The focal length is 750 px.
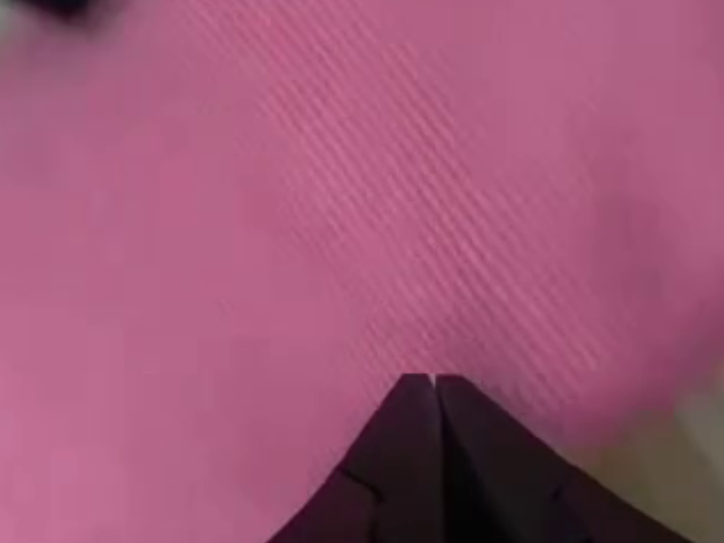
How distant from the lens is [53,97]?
0.166 metres

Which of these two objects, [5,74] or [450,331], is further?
[5,74]

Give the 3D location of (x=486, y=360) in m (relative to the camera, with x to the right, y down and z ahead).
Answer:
(0.020, 0.014, 0.120)

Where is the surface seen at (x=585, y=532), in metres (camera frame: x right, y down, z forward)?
(0.019, 0.022, 0.062)

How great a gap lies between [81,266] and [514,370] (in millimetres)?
95

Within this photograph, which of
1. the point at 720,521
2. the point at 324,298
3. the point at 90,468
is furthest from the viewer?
the point at 90,468

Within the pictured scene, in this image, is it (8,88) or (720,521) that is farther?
(8,88)

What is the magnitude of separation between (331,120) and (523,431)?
0.072 m

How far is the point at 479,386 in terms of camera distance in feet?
0.393

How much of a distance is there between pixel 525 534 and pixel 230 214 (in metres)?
0.096

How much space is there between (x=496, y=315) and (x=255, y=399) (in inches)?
1.91

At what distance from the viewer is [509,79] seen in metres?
0.121

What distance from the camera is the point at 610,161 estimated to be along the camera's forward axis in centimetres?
11.4

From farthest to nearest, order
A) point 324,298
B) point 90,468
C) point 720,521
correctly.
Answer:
point 90,468 → point 324,298 → point 720,521

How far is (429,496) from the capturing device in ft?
0.226

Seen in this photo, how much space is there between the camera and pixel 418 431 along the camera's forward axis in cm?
8.5

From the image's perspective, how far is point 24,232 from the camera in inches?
6.59

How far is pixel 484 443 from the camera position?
0.081m

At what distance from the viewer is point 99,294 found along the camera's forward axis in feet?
0.515

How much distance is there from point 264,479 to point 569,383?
0.194 feet

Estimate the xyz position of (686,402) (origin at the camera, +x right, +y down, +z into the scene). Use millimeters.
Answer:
(47, 19, 107)

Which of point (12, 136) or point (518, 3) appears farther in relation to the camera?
point (12, 136)
